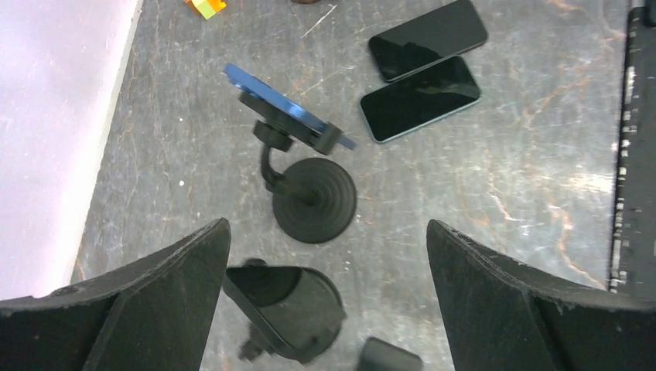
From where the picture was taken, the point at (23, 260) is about 46 cm away.
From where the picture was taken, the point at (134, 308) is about 8 cm away.
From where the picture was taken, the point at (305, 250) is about 44 cm away.
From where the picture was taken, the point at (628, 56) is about 40 cm away.
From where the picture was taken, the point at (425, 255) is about 41 cm away.
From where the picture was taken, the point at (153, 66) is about 53 cm away.
